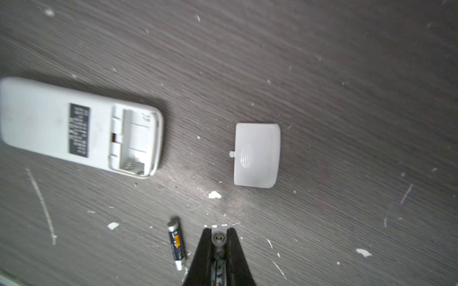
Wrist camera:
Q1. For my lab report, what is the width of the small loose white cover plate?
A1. 4.0 centimetres.

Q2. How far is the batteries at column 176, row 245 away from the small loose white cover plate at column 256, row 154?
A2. 10.4 centimetres.

